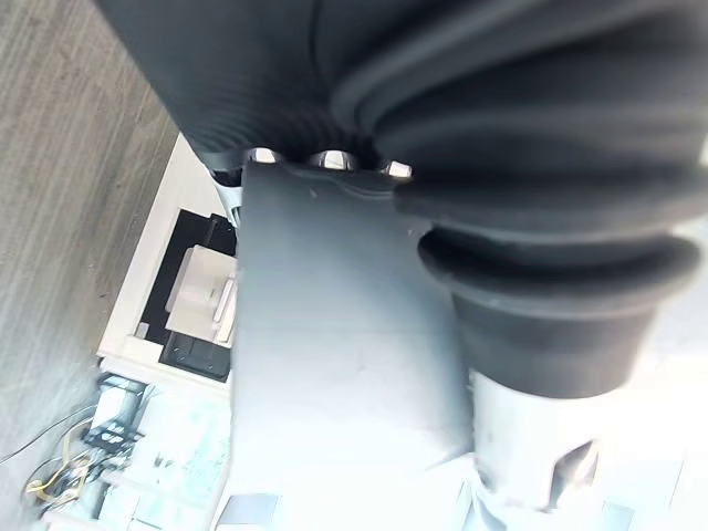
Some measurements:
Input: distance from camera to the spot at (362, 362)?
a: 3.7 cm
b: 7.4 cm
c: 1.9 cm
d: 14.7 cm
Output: b: 7.4 cm
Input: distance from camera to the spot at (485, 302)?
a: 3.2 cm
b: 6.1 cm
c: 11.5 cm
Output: b: 6.1 cm
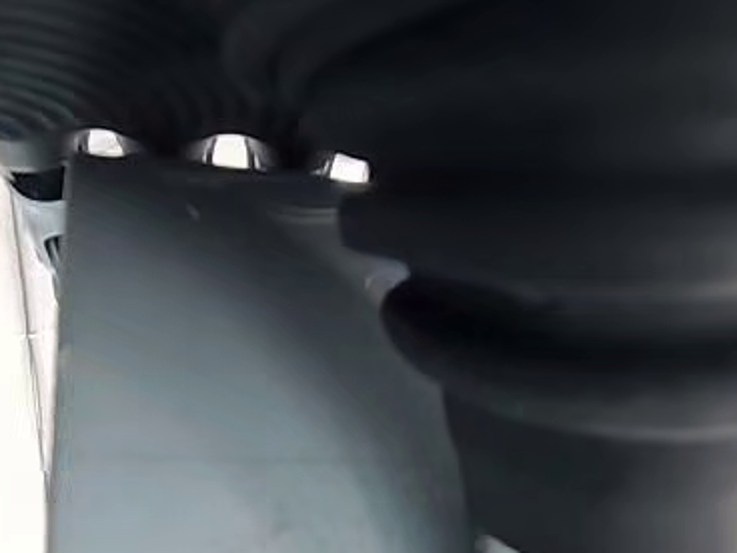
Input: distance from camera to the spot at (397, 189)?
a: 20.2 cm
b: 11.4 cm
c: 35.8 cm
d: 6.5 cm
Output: d: 6.5 cm
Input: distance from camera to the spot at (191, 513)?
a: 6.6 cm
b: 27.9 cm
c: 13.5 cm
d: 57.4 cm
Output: a: 6.6 cm
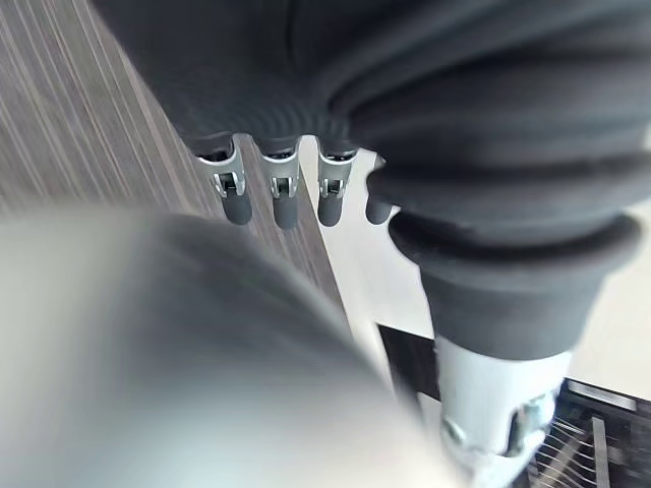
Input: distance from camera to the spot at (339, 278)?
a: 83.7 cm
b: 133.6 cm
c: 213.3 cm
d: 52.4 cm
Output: a: 83.7 cm
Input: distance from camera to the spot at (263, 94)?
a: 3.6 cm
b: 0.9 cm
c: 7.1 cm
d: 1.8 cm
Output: c: 7.1 cm
